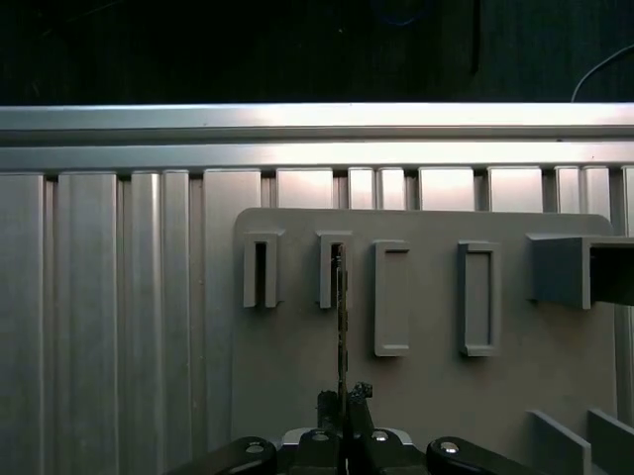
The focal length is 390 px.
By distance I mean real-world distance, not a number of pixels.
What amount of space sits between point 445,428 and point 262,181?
167 millimetres

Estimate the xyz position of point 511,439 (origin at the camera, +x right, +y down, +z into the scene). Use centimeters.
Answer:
(10.6, 10.7, 21.0)

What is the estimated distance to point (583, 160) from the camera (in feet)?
0.728

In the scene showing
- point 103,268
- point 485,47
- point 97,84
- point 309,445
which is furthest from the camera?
point 485,47

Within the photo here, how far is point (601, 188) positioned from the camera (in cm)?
22.2

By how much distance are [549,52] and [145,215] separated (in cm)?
127.2

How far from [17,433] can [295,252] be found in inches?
7.01

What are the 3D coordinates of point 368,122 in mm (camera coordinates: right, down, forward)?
(29, -67, 217)

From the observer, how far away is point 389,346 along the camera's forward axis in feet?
0.651

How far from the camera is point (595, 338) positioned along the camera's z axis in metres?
0.213

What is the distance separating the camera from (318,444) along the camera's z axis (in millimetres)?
111

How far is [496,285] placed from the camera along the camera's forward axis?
0.199m

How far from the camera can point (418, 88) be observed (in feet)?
3.474

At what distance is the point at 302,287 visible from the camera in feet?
0.684

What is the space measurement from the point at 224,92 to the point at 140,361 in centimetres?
95.0

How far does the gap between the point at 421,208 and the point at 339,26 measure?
3.316 feet

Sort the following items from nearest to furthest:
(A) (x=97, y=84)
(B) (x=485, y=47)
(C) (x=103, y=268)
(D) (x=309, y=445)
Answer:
1. (D) (x=309, y=445)
2. (C) (x=103, y=268)
3. (A) (x=97, y=84)
4. (B) (x=485, y=47)

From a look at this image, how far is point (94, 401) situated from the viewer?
209mm

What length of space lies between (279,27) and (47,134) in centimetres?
98.3

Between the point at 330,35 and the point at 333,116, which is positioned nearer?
the point at 333,116

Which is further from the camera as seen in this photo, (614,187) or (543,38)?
(543,38)

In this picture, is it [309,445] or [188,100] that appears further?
[188,100]

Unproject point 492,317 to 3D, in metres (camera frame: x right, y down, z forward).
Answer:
(0.090, 0.038, 0.199)
